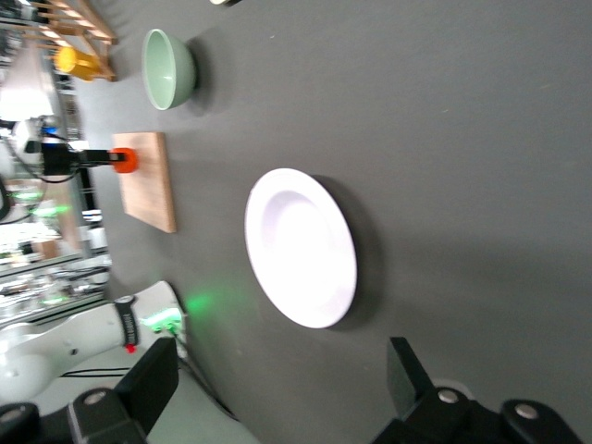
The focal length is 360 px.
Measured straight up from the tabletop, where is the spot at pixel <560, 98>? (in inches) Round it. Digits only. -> 0
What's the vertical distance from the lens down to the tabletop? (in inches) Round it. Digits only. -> 13
